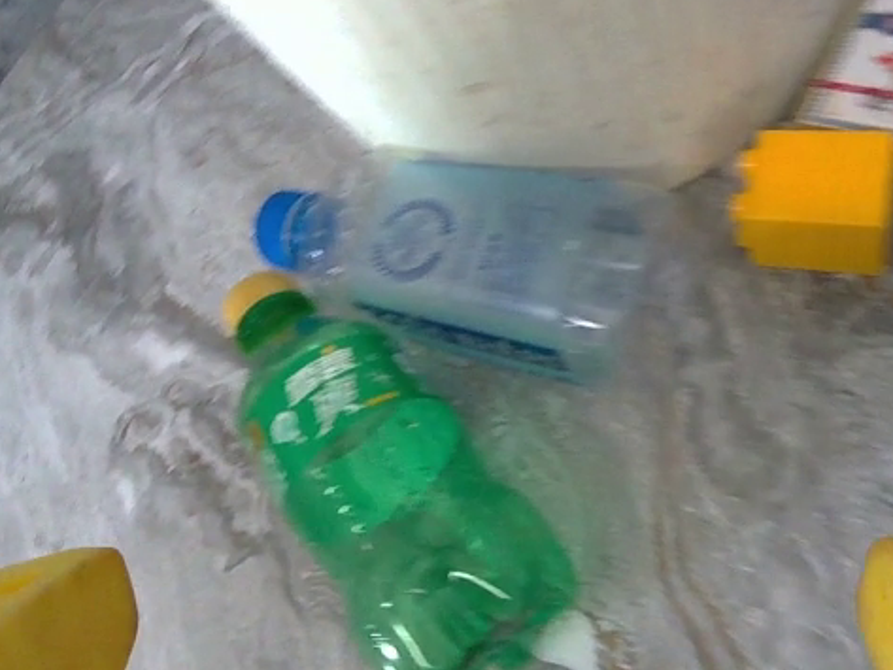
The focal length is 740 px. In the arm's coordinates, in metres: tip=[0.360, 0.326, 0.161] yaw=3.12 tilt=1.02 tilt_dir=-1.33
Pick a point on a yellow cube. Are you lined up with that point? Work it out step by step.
Yellow cube: at (816, 204)
Going straight down, the gripper lands at: (691, 655)
Error right in the picture ≈ 0.059 m
Error up in the picture ≈ 0.112 m
Picture right, in the arm's axes = (cos(yaw), sin(yaw)) = (cos(3.12), sin(3.12)) = (-1.000, 0.022)
Picture up, in the arm's axes = (-sin(yaw), cos(yaw)) = (-0.022, -1.000)
Move = error right × picture right + error up × picture up = 0.059 × (-1.000, 0.022) + 0.112 × (-0.022, -1.000) = (-0.061, -0.111) m
Target = tip + move = (0.360, 0.326) + (-0.061, -0.111) = (0.299, 0.215) m
Length of the move = √((-0.061)² + (-0.111)²) = 0.127 m
Lined up (within 0.02 m)? 0.127 ≥ 0.02, so no
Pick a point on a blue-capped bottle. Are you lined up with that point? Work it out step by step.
Blue-capped bottle: at (514, 267)
Going straight down, the gripper lands at: (691, 655)
Error right in the picture ≈ -0.024 m
Error up in the picture ≈ 0.098 m
Picture right, in the arm's axes = (cos(yaw), sin(yaw)) = (cos(3.12), sin(3.12)) = (-1.000, 0.022)
Picture up, in the arm's axes = (-sin(yaw), cos(yaw)) = (-0.022, -1.000)
Move = error right × picture right + error up × picture up = -0.024 × (-1.000, 0.022) + 0.098 × (-0.022, -1.000) = (0.022, -0.099) m
Target = tip + move = (0.360, 0.326) + (0.022, -0.099) = (0.382, 0.227) m
Length of the move = √(0.022² + (-0.099)²) = 0.101 m
Lined up (within 0.02 m)? 0.101 ≥ 0.02, so no
